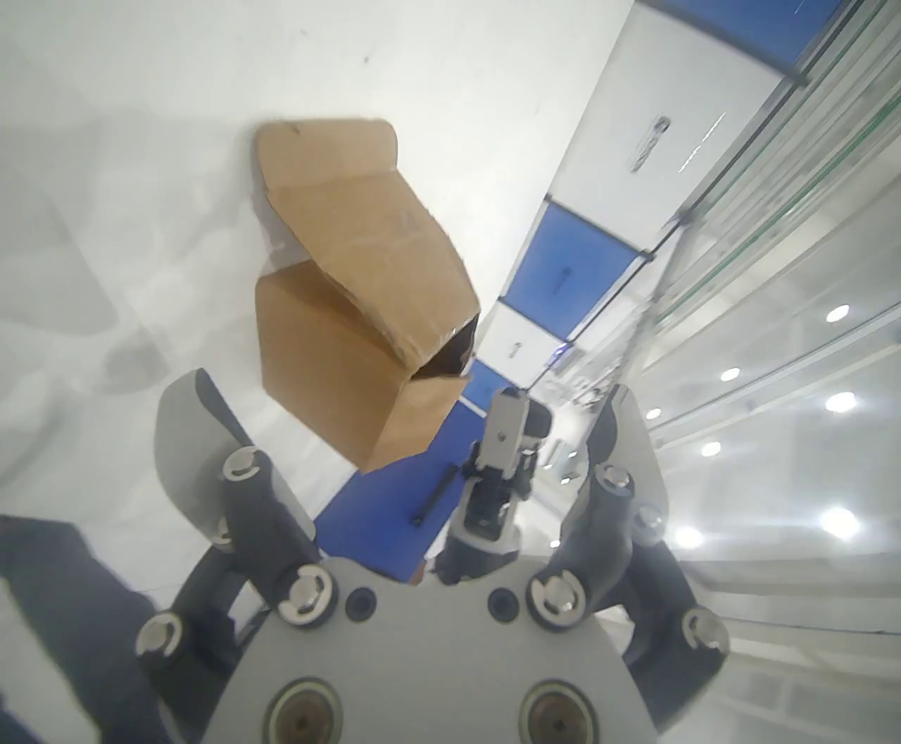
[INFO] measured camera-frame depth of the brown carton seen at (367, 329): 0.142 metres
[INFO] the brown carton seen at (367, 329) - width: 0.101 metres
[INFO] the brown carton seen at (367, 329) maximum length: 0.164 metres
